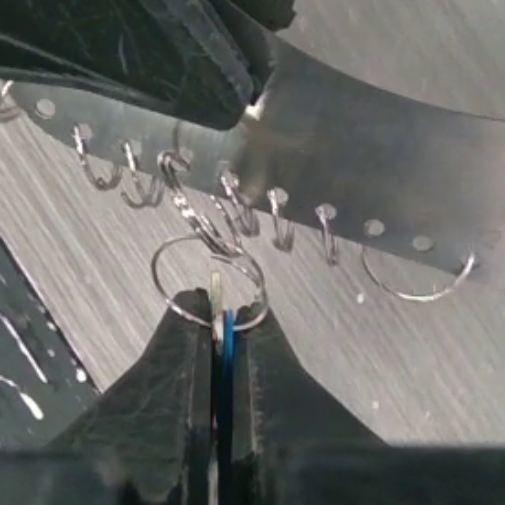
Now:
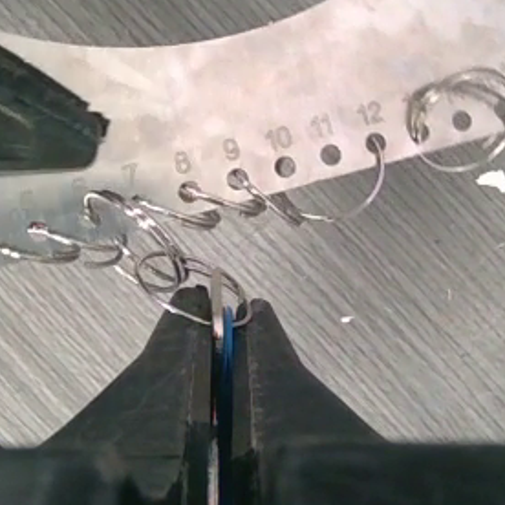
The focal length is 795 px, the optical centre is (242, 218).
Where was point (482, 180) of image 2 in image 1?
hidden
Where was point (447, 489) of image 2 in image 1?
on the gripper
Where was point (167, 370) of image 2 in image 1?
on the gripper
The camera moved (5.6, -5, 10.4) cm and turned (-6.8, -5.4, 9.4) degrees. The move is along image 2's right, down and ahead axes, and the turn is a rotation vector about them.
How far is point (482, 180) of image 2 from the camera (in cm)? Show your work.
Match in image 1: hidden, so can't triangulate
Depth by eye ≈ 23.7 cm
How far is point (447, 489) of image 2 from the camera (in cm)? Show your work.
Match in image 1: it moves with the camera, so can't triangulate
Depth by eye ≈ 3.4 cm
